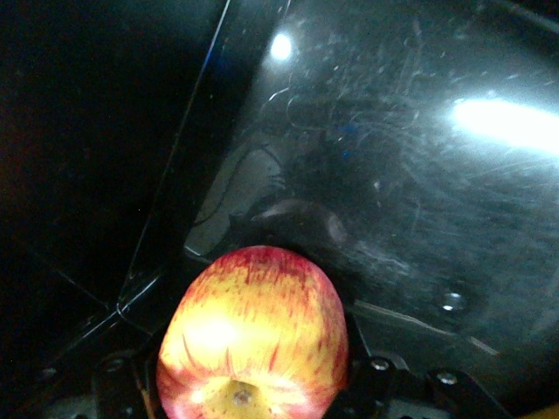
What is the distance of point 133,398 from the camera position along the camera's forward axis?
0.291 ft

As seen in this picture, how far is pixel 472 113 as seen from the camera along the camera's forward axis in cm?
13.2

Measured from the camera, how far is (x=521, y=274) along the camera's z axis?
14.5cm

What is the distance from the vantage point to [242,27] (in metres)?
0.140

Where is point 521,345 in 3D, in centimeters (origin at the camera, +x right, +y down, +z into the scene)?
(11.0, 6.1, 15.4)

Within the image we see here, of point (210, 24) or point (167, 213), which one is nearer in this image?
point (210, 24)

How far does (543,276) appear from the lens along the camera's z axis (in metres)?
0.143

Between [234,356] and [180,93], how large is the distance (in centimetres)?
10.6

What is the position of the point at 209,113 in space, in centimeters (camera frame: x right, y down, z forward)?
(-3.3, -4.5, 15.4)

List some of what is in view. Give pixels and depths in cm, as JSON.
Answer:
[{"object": "apple", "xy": [253, 337], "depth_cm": 10.7}, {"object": "box", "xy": [419, 175], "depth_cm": 14.3}]

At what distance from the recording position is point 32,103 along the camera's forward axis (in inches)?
3.39

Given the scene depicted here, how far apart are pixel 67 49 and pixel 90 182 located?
0.158 feet

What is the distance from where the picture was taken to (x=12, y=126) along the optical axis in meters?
0.085

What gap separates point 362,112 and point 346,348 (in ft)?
0.308

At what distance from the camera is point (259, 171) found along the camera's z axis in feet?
0.516

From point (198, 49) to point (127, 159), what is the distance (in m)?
0.053

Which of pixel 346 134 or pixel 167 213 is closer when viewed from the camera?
pixel 346 134
